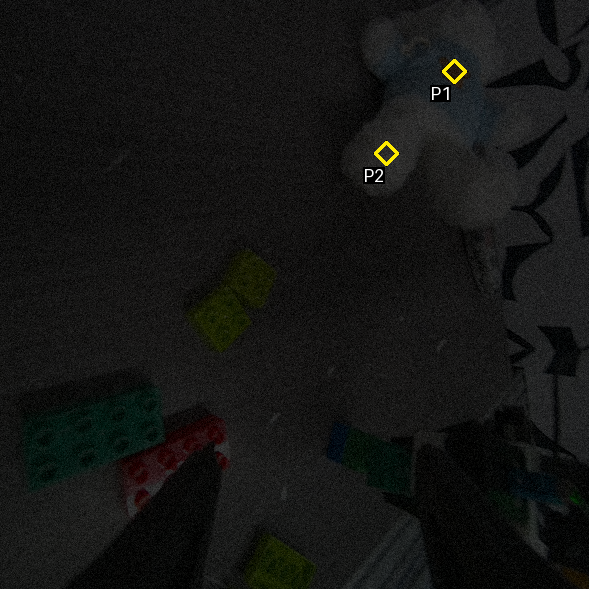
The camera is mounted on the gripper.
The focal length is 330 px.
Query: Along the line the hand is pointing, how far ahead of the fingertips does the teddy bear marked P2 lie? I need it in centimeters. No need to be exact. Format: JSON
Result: {"result_cm": 26}
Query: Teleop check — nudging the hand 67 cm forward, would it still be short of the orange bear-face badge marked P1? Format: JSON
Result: {"result": false}
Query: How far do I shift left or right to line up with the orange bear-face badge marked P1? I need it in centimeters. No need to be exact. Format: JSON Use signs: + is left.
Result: {"left_cm": -16}
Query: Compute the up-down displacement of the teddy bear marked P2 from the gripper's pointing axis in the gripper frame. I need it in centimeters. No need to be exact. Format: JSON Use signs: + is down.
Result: {"down_cm": -5}
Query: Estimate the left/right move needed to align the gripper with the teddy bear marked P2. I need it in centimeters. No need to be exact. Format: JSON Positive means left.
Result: {"left_cm": -7}
